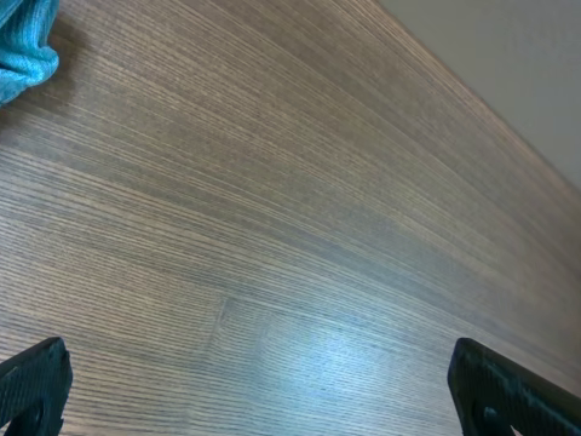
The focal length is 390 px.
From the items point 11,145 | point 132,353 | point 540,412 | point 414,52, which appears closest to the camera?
point 540,412

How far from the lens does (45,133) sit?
20.3 centimetres

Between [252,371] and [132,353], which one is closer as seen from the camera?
[132,353]

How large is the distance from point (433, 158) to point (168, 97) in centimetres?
25.6

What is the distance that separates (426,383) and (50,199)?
336 mm

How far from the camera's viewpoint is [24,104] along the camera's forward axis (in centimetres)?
19.8

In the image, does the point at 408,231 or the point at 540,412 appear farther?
the point at 408,231

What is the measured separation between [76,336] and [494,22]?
15.24 inches

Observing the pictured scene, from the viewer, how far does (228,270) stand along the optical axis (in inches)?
10.14

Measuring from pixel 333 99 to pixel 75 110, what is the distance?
19.0 cm

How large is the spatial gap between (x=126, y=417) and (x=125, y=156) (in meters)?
0.15

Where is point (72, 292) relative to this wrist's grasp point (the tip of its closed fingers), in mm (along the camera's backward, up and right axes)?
(-110, -7, -111)

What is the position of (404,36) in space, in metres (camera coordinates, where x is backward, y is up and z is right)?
(-0.370, 0.168, 0.105)

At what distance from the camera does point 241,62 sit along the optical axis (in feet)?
0.90

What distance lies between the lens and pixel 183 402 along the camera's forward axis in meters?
0.23

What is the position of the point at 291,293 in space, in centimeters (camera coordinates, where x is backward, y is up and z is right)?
(-28.4, -5.5, 0.0)

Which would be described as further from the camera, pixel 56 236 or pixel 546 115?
pixel 546 115

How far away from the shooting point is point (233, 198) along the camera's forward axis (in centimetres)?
26.3

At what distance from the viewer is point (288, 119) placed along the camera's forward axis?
11.51 inches

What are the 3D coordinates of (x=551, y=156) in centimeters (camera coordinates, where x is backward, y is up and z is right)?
(-49.5, 7.4, 31.5)

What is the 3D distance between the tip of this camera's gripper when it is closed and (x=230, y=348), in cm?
17.1

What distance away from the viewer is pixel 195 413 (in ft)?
0.79

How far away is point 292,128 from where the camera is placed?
0.29 metres

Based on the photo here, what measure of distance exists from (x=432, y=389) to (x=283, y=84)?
29.7 centimetres

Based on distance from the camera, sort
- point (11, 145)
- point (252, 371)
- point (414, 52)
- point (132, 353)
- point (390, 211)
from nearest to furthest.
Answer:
point (11, 145), point (132, 353), point (252, 371), point (390, 211), point (414, 52)

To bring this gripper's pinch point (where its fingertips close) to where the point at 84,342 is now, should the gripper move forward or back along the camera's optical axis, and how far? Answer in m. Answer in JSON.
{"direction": "forward", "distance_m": 0.112}

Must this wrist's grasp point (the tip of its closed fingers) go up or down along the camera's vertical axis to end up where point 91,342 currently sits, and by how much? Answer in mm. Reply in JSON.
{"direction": "down", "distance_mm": 35}
